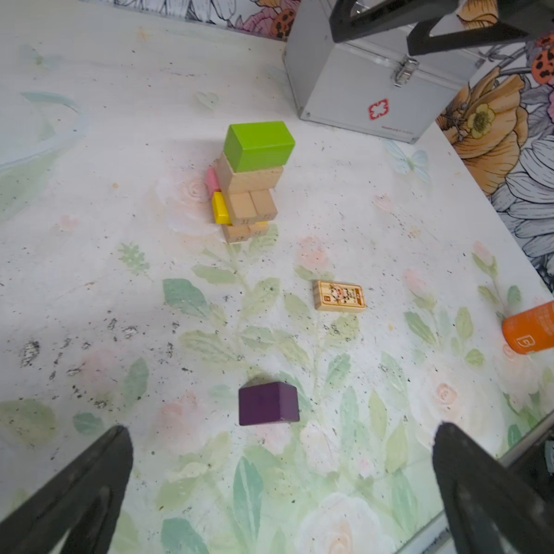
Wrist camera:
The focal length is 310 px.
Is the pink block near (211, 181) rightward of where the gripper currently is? No.
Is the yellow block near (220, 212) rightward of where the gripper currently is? No.
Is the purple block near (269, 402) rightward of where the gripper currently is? No.
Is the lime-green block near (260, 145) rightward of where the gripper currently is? No.
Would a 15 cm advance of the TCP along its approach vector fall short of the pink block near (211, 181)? Yes.
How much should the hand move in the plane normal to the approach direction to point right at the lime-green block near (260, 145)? 1.9 cm to the left / 5.2 cm up.
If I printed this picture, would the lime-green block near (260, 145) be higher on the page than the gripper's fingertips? Yes.
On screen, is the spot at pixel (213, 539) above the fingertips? No.
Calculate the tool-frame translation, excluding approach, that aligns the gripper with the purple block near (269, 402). 1.1 cm to the left / 13.0 cm down.
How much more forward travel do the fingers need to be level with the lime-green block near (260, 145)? 24.3 cm.
